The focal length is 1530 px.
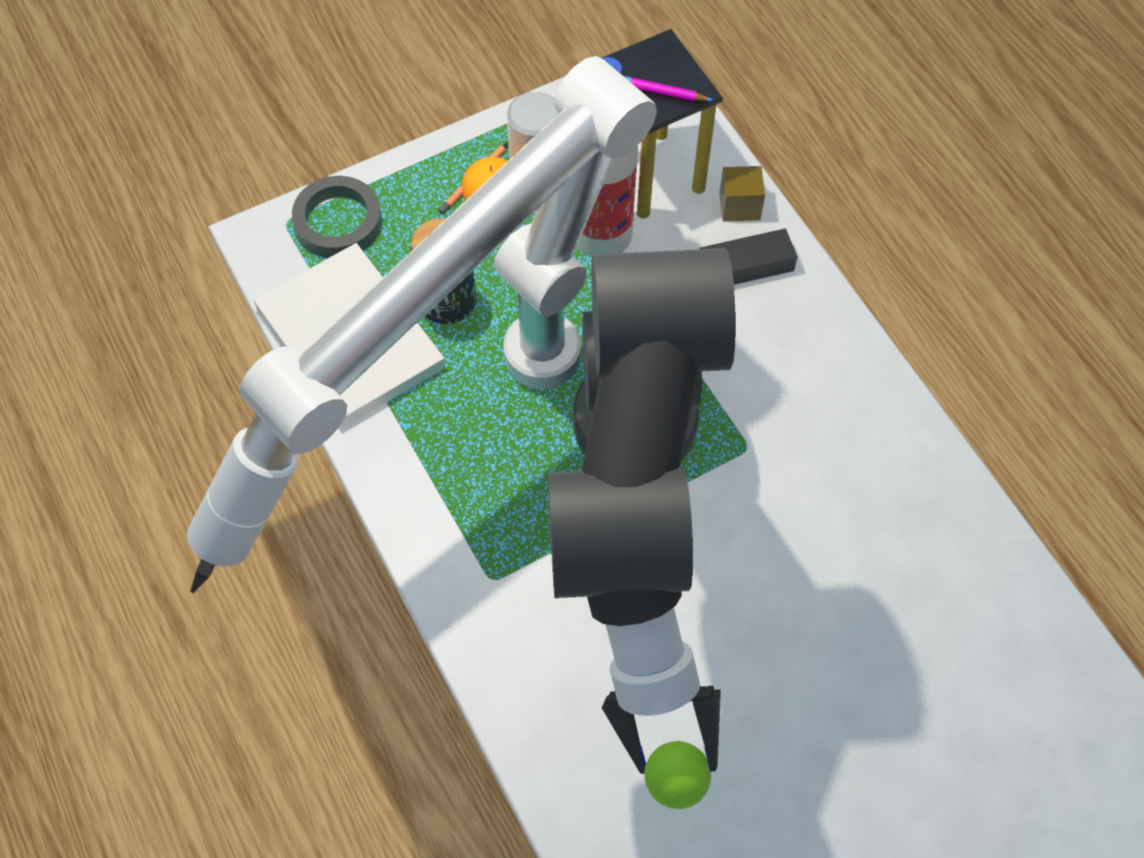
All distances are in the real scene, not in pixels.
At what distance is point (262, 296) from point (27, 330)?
3.743 feet

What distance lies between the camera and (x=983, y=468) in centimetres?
173.0

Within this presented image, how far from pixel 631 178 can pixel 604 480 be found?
0.56 meters

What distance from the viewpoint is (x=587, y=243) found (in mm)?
1839

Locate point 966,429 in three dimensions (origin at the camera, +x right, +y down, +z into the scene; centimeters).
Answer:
(69.1, 0.1, 267.5)

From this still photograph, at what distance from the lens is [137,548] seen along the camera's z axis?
2.56m

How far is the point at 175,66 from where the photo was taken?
3.05 meters

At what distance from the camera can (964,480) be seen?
5.654ft

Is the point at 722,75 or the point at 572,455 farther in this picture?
the point at 722,75

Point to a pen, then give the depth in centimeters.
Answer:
[667,90], 174.2 centimeters

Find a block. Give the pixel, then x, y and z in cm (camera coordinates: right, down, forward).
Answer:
(760, 255), at (22.5, -20.7, 182.6)

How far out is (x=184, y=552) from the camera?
8.403ft

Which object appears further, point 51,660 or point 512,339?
point 51,660

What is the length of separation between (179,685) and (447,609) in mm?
970

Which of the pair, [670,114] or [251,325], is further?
[251,325]

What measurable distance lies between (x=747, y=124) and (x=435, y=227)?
4.614ft

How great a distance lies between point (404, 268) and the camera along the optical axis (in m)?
1.42

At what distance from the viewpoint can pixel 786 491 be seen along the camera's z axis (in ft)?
5.63

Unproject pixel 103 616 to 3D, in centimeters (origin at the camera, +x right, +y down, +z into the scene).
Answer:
(-77.1, 30.8, 250.8)
